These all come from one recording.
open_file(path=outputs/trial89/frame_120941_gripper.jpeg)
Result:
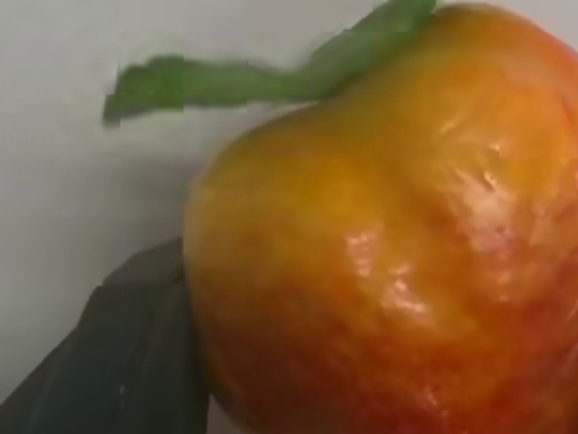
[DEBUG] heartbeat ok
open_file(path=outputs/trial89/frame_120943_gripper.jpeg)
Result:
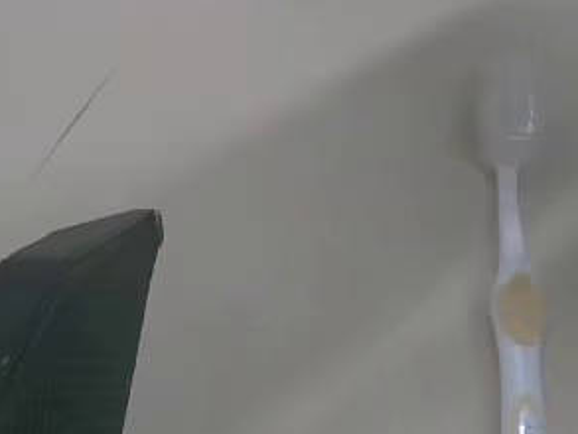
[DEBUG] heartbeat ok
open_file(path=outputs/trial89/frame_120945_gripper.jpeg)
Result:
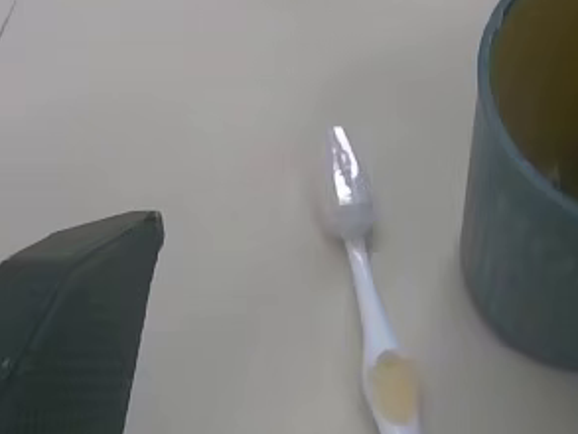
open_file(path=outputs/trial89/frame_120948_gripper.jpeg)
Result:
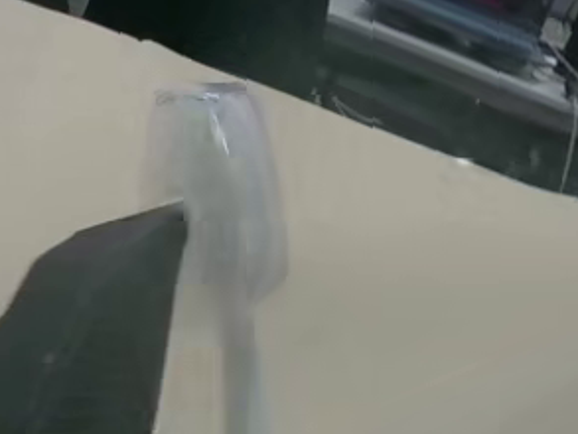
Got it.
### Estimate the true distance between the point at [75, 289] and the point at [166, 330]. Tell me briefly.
~2.2 centimeters

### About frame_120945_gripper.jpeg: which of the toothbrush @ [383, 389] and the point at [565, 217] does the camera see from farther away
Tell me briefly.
the toothbrush @ [383, 389]

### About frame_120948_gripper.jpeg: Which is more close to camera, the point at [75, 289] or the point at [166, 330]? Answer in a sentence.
It looks like the point at [75, 289] is nearer.

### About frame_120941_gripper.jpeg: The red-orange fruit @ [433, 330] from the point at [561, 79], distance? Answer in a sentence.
My estimate is 3.0 centimeters.

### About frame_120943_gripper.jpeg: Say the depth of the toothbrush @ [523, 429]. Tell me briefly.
20.2 centimeters from the camera.

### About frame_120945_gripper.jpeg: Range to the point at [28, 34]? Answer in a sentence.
It's roughly 31.9 centimeters from the lens.

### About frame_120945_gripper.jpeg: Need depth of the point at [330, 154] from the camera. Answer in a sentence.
I'd estimate 26.1 centimeters.

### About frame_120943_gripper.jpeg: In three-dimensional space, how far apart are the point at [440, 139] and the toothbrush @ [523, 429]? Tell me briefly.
About 9.8 centimeters.

